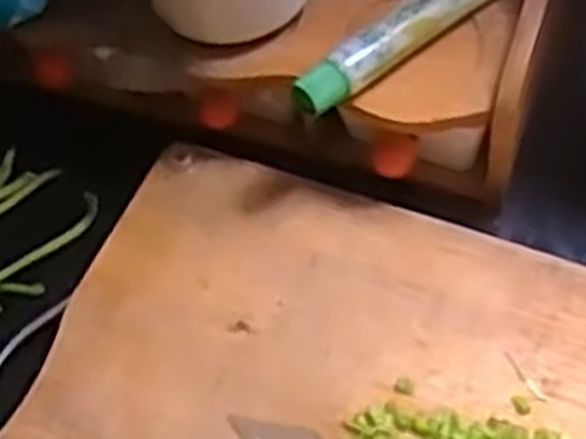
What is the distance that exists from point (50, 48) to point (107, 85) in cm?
3.8

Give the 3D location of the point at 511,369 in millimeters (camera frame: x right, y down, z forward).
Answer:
(102, 70, 507)

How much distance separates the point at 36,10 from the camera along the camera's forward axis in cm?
57.1

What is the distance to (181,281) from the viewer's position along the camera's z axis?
1.786 ft

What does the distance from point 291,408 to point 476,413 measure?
0.280 feet

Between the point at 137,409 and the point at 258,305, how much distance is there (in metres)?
0.078

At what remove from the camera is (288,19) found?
0.563 metres

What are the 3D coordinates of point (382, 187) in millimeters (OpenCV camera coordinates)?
(52, -19, 620)

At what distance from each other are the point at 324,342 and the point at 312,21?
6.73 inches

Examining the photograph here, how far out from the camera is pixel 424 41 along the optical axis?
21.13 inches

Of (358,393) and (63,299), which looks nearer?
(358,393)

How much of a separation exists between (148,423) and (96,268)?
0.306 feet

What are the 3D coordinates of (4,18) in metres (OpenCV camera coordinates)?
(-0.156, -0.109, 0.570)

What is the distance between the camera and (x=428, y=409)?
497 millimetres

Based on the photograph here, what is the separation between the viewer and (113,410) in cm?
51.3

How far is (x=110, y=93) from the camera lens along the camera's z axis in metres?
0.604

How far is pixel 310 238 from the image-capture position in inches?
21.96

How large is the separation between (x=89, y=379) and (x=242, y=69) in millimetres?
174

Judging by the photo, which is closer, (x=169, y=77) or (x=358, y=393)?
(x=358, y=393)

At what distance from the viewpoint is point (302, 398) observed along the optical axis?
50.5 cm
